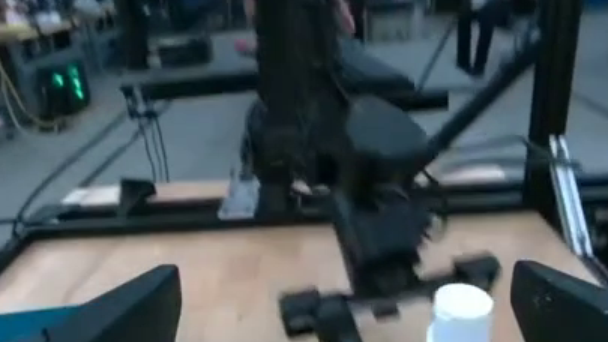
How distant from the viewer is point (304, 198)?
2.311 ft

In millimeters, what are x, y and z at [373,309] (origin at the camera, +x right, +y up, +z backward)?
(56, -113, -390)

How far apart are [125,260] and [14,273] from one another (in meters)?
0.145

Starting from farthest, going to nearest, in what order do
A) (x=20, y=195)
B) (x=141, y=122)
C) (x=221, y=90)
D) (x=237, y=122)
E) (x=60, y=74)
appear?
(x=60, y=74), (x=237, y=122), (x=20, y=195), (x=141, y=122), (x=221, y=90)

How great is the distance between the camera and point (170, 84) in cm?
106.0

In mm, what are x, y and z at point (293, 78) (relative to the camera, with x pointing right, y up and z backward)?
(-11, 90, -480)

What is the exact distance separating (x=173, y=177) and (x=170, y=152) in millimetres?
459

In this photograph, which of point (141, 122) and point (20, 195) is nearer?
point (141, 122)

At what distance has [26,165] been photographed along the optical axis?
3432mm

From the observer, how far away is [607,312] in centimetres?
7.8

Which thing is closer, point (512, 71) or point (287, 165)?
point (512, 71)

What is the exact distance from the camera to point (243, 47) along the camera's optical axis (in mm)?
1210

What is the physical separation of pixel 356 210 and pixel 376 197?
0.020 metres

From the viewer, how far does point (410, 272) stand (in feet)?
1.276

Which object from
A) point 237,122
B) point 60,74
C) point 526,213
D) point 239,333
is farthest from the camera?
point 60,74

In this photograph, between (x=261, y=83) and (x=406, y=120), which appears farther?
(x=261, y=83)

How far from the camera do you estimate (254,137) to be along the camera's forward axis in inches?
25.16

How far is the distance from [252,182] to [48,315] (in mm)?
387

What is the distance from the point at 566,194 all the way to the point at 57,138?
13.392 ft

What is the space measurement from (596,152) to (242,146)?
268.1 centimetres

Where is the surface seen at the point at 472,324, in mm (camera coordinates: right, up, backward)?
(83, -76, -238)

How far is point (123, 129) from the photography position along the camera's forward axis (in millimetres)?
3951

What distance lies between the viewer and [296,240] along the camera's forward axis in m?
0.645
